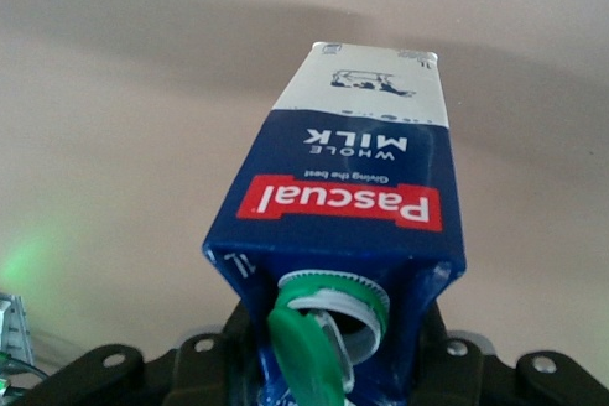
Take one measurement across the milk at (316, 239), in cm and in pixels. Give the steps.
True size ≈ 6.7 cm
Edges: (206, 252), (459, 223)
Apparent size = √((459 − 206)² + (252 − 223)²) = 255 px
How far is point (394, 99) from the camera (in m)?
0.197
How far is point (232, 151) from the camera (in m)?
0.444
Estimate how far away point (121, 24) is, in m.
0.381
